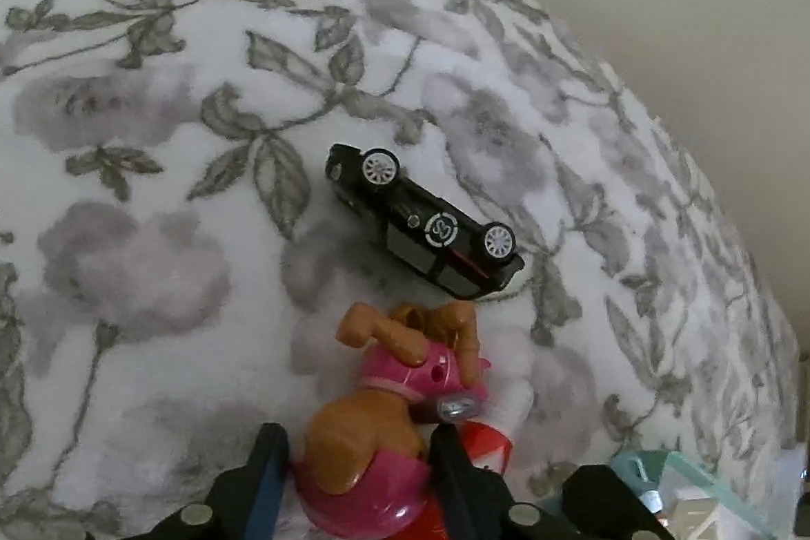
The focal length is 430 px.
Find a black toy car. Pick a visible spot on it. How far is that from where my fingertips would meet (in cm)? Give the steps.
Where the fingertips would meet: at (354, 438), depth ≈ 13.1 cm
Black toy car: at (461, 256), depth ≈ 13.0 cm
Forward = object depth - fingertip depth = 13.0 - 13.1 = -0.1 cm
Right of the fingertips ≈ 3.4 cm
Down from the fingertips ≈ -5.7 cm
Total distance = √(forward² + right² + down²) = √((-0.1)² + 3.4² + (-5.7)²) = 6.6 cm
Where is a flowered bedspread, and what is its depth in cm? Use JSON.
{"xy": [86, 256], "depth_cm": 11.6}
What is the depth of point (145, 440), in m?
0.113
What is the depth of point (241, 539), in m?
0.074
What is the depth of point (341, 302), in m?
0.141
